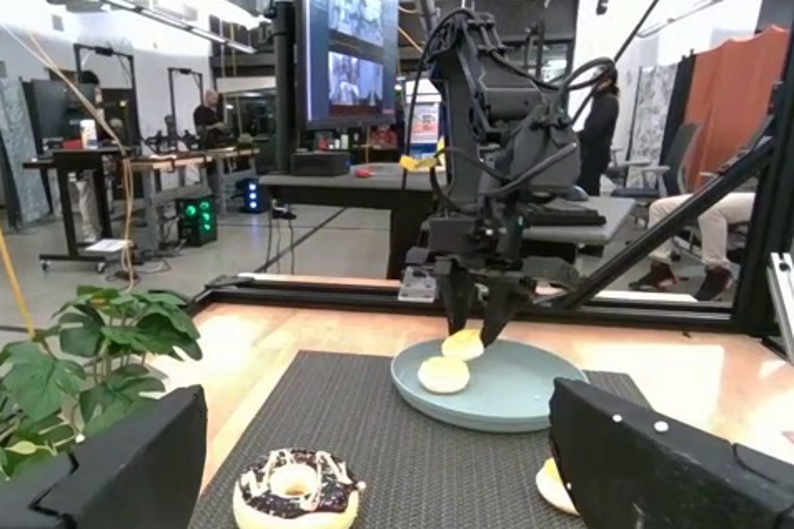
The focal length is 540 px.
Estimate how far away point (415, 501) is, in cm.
38.0
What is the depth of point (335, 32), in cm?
119.4
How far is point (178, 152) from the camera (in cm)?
424.8
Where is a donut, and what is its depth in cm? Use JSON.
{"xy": [298, 488], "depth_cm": 35.4}
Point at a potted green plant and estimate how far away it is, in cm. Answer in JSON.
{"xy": [65, 380], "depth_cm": 35.8}
